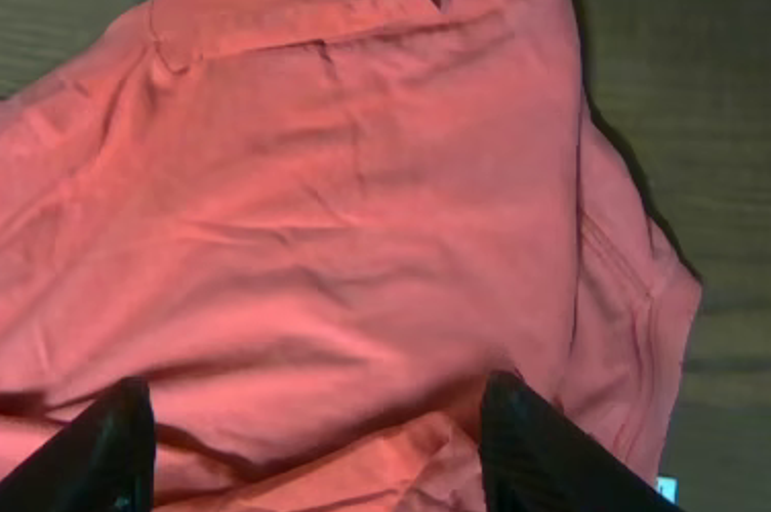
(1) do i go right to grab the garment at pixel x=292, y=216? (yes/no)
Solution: no
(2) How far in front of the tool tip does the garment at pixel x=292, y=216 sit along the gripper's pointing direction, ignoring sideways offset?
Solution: About 20.9 cm along the axis.
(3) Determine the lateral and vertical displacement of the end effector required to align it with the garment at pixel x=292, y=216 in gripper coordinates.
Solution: Shift 1.1 cm left and 7.4 cm down.
